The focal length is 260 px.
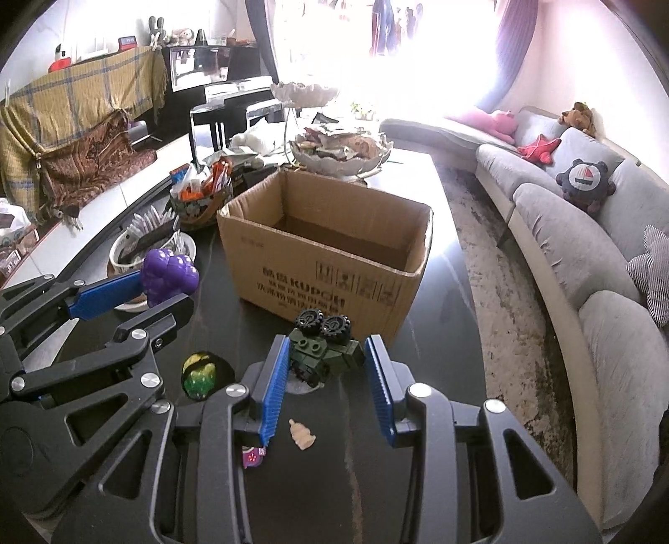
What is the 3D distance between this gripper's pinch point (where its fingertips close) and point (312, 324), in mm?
16

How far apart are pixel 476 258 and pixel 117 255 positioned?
1.344m

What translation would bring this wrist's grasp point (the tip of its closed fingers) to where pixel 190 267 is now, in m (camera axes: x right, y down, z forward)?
(-0.080, -0.039, 0.005)

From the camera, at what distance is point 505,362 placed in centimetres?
69.8

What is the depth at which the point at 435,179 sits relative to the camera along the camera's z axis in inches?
29.76

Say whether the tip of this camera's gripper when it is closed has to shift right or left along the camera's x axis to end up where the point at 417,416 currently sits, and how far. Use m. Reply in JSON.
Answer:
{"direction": "right", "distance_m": 0.027}

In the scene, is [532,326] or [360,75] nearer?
[532,326]

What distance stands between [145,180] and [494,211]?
2.255m

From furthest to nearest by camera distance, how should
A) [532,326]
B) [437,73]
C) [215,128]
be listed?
[437,73] > [215,128] > [532,326]

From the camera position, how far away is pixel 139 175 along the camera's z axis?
1.108 meters

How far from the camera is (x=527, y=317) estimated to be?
829 mm

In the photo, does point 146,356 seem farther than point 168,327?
No

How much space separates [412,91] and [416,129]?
170.4cm

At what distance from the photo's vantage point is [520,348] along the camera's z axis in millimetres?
729

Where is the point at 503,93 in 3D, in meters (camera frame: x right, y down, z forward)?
(1.781, -1.815, 1.645)

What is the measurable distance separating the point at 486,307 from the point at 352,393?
2.792 ft

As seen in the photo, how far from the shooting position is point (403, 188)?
681mm

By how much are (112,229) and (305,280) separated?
4.635 ft

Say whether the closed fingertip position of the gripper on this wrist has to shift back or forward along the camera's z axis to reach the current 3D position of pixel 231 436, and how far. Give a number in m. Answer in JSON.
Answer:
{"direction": "back", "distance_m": 0.073}

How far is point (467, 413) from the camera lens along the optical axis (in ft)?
0.214

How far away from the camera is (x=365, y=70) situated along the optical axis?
108.56 inches

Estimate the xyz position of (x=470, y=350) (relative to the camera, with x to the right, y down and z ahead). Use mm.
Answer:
(206, 113, 318)

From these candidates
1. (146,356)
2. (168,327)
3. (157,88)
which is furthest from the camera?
(157,88)

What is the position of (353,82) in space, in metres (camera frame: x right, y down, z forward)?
(0.371, -2.764, 2.980)

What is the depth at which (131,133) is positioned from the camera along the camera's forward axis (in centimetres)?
117.7

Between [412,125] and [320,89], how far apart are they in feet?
4.523

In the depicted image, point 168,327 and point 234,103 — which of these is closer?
point 168,327
